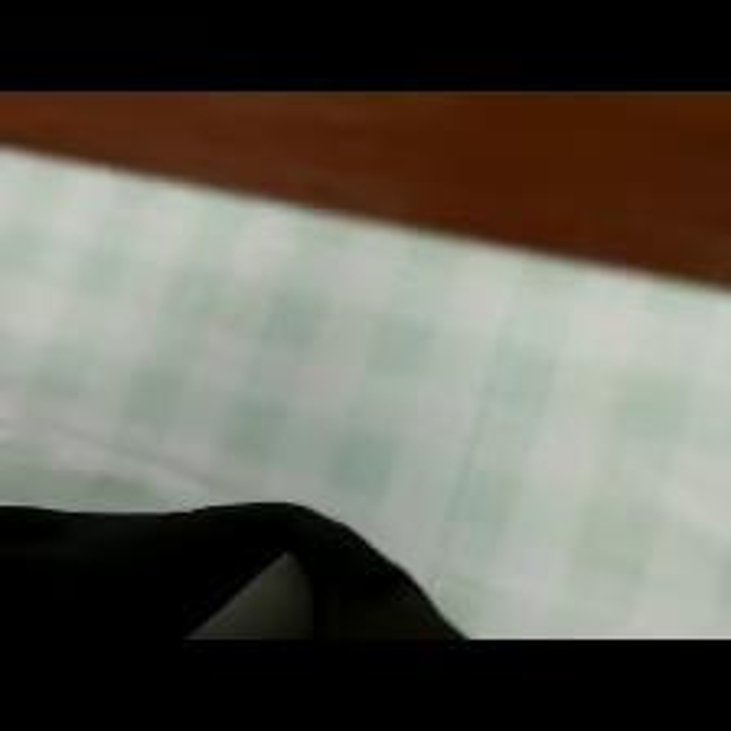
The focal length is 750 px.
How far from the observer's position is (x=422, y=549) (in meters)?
0.447

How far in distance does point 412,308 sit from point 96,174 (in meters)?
0.276

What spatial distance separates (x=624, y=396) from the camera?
446 mm

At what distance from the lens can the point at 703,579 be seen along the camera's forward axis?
0.413 metres

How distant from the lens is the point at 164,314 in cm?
52.7

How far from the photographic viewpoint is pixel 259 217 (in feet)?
1.766

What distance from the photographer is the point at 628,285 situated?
46.3 centimetres

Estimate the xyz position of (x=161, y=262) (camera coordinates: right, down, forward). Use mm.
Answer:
(-113, -104, 543)

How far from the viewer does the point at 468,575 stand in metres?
0.438

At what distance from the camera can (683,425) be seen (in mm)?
435

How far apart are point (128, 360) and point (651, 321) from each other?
13.42 inches

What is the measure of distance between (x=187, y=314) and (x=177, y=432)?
0.282 feet

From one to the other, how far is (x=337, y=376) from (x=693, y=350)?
214 millimetres

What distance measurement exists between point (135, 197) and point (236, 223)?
3.44 inches

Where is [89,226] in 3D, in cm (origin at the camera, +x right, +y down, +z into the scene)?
(-17.2, -13.6, 56.7)

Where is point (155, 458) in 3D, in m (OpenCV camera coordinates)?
(-0.107, 0.035, 0.494)

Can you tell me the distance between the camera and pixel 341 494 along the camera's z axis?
0.465m

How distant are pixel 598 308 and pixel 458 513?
0.508 feet
